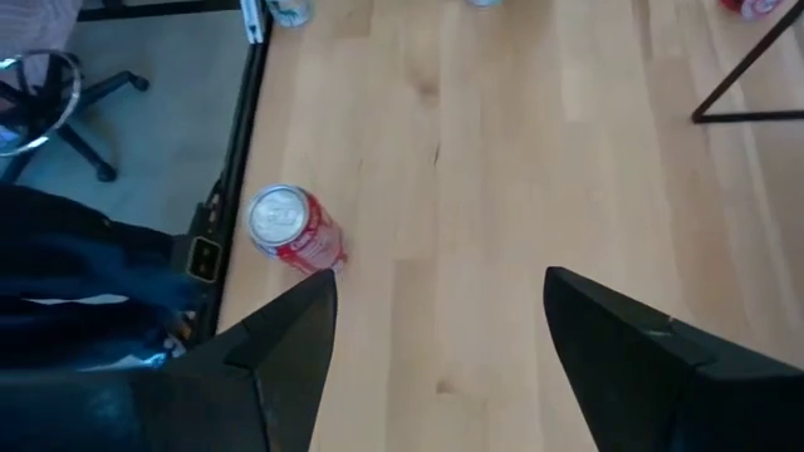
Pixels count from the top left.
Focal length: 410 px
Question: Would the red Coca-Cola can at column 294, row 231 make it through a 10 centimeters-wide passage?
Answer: Yes.

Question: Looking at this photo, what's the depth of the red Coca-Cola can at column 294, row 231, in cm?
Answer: 33.0

